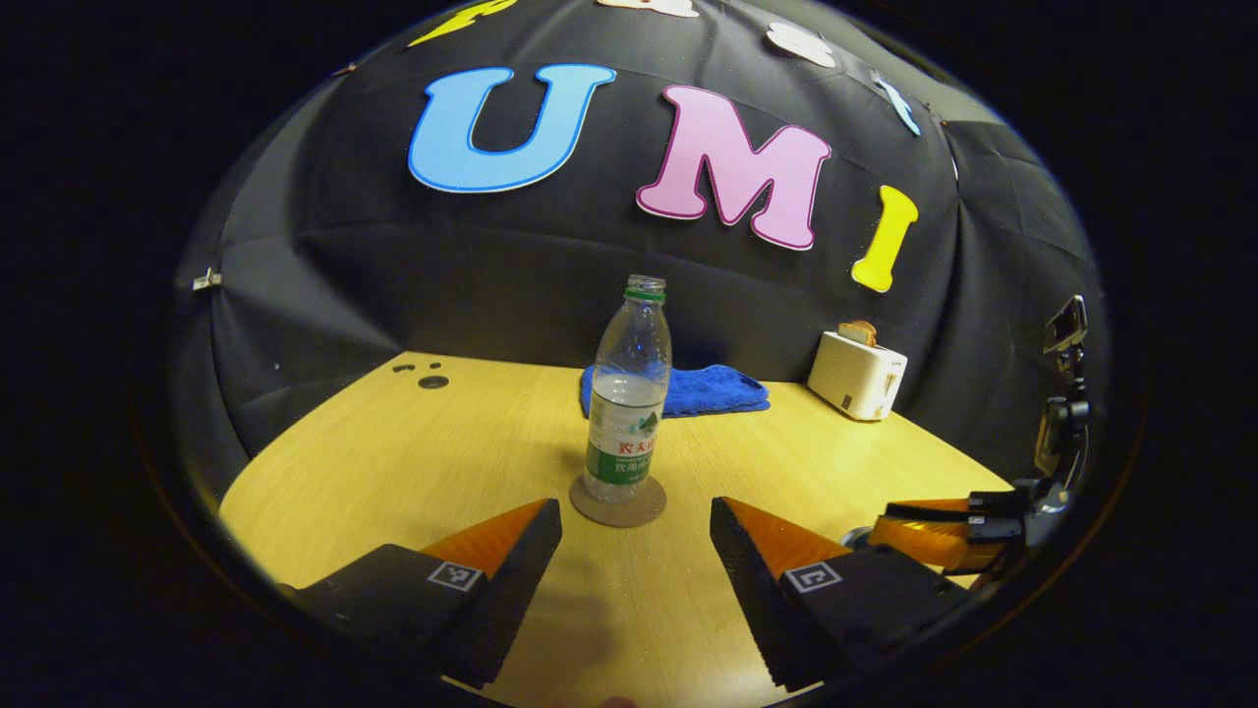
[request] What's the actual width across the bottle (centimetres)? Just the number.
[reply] 5.4
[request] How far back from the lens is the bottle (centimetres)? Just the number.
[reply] 21.3
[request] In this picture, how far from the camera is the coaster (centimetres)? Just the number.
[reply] 24.8
